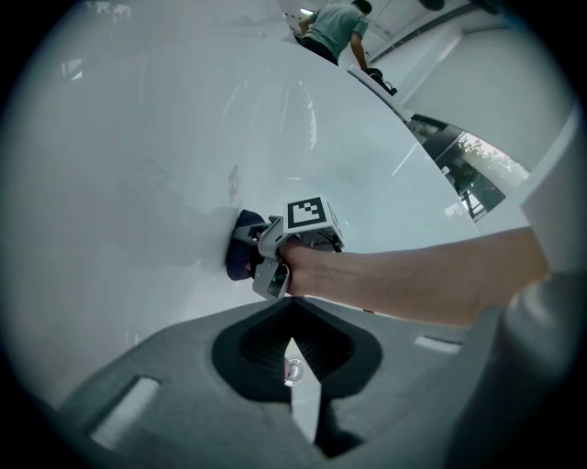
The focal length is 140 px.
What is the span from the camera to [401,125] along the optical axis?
490 mm

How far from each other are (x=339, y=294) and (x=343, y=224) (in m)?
0.489

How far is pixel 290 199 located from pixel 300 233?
419 mm

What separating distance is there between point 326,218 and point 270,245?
0.082m

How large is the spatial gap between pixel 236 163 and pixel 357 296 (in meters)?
0.251

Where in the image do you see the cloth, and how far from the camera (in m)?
(243, 256), 0.250 m

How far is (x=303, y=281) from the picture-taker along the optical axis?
173 millimetres

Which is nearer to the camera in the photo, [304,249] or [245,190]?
[304,249]

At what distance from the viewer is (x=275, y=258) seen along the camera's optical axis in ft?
0.589

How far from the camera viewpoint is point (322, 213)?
0.595 feet

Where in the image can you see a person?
[335, 27]

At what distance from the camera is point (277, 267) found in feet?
0.589

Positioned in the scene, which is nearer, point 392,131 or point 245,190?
point 245,190

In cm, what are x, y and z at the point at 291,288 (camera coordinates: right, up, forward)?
(-0.4, -7.6, 18.1)

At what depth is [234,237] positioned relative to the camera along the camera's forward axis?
0.841ft

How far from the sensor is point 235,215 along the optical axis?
0.857 ft

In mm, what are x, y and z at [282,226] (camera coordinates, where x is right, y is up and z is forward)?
(-16, 8, 188)

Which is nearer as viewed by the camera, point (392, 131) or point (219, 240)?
point (219, 240)

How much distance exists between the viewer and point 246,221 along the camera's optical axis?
0.934 ft
